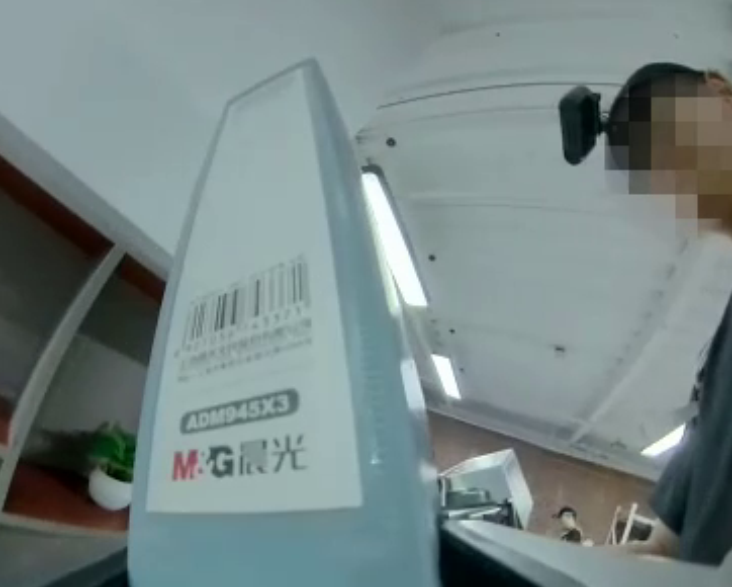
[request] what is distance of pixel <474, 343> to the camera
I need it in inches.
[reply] The camera is 136.0 inches from pixel <474, 343>.
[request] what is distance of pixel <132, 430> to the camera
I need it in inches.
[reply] The camera is 13.0 inches from pixel <132, 430>.
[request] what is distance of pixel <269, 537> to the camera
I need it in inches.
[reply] The camera is 2.0 inches from pixel <269, 537>.
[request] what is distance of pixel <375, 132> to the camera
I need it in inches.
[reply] The camera is 76.0 inches from pixel <375, 132>.
